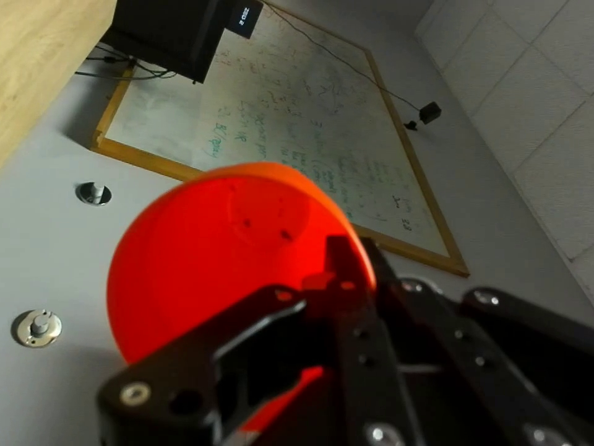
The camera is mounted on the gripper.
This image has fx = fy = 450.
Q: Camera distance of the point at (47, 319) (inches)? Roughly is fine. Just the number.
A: 29
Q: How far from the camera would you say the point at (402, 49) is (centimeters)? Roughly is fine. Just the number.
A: 238
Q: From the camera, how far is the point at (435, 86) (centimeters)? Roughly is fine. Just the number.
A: 225
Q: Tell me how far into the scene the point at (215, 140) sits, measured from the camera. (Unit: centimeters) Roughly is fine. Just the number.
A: 122
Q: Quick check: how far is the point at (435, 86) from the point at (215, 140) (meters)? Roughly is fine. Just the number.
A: 1.42
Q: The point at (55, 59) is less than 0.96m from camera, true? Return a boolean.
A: True
